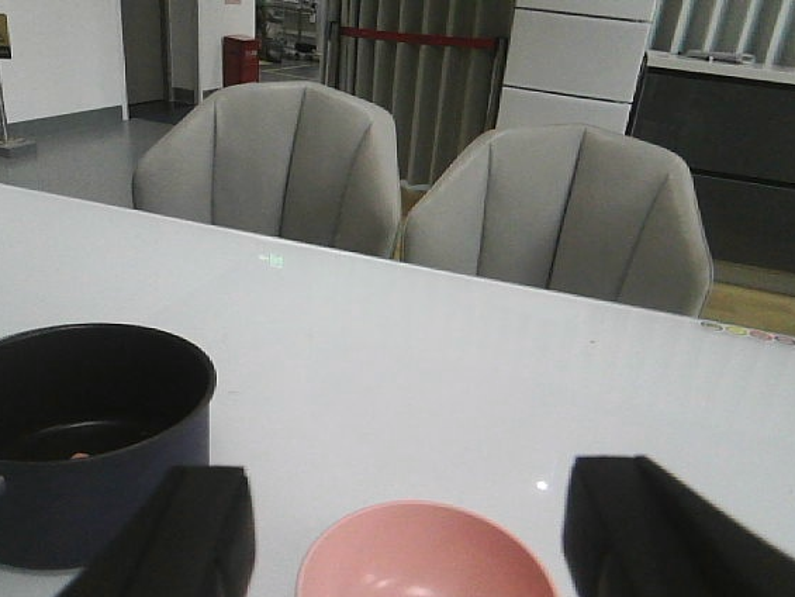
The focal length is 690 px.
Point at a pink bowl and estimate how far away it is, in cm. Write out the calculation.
Pixel: (414, 587)
Edge pixels: (297, 588), (553, 588)
Span in the image = 553 - 297 = 256 px
Actual span ≈ 14.1 cm
Distance from the camera = focal length * actual span / span in the image = 690 * 14.1 / 256 = 38.0 cm
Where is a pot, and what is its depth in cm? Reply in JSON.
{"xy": [69, 418], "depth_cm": 53.6}
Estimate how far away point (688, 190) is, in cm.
104.6
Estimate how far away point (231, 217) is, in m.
1.239
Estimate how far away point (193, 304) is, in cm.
76.2
